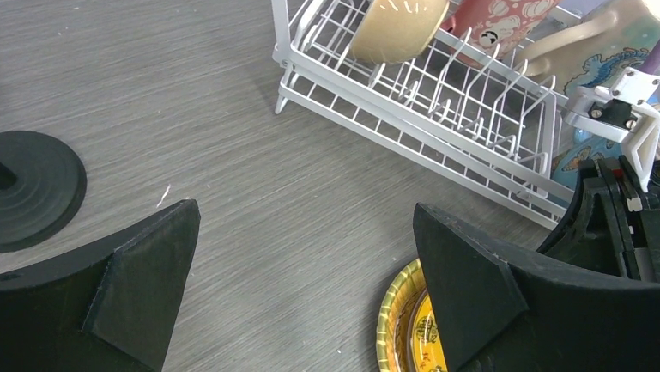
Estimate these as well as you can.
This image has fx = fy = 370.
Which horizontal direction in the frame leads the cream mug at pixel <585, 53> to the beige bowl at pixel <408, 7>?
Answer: left
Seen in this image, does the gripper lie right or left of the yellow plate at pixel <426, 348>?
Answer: left
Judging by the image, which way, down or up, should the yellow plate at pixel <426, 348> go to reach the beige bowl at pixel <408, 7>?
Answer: up
